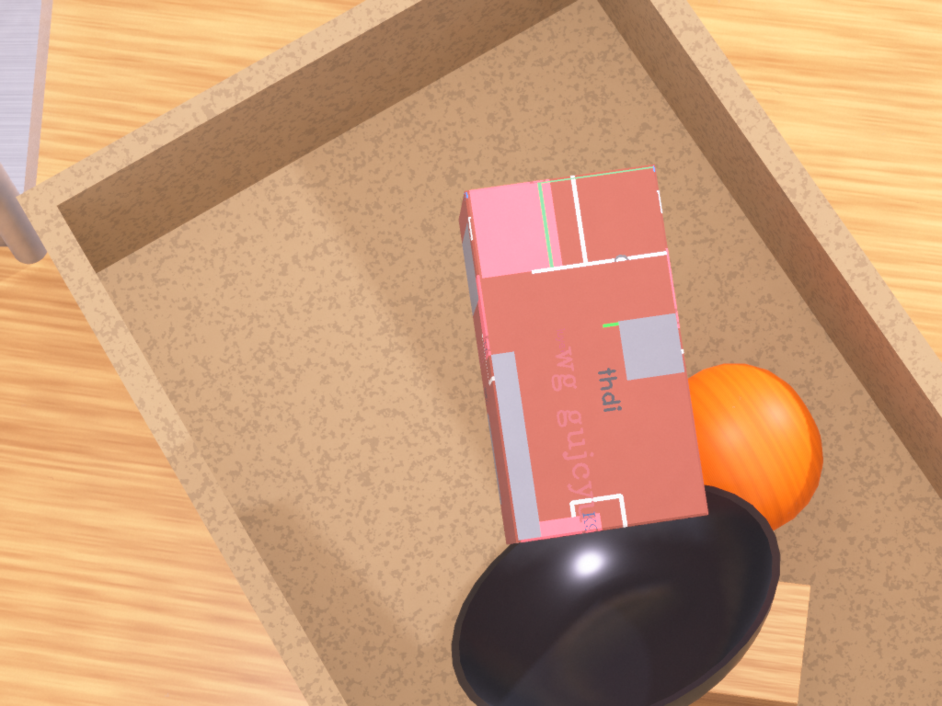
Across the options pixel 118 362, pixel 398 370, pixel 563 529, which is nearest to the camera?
pixel 563 529

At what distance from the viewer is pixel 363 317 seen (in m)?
1.056

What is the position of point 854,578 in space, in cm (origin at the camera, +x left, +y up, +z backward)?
(-14.7, -8.6, -100.5)

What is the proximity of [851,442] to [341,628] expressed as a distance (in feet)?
0.691

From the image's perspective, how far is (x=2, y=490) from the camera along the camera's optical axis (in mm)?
1046

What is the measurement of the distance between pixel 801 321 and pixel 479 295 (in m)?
0.192

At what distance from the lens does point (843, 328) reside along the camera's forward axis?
1011 millimetres

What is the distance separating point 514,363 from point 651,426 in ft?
0.168

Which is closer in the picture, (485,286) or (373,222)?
(485,286)

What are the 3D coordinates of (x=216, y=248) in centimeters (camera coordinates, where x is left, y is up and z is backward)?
(10.4, 4.3, -107.0)

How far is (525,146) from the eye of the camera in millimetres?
1075

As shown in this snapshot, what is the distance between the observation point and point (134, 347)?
38.63 inches

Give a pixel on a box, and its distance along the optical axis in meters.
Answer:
[580,354], 0.896 meters

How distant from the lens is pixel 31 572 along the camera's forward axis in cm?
103.4

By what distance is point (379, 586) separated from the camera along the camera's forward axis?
1018mm

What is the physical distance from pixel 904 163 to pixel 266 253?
262 mm

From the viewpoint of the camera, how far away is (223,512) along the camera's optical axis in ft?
3.140

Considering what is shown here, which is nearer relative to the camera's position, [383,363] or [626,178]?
[626,178]
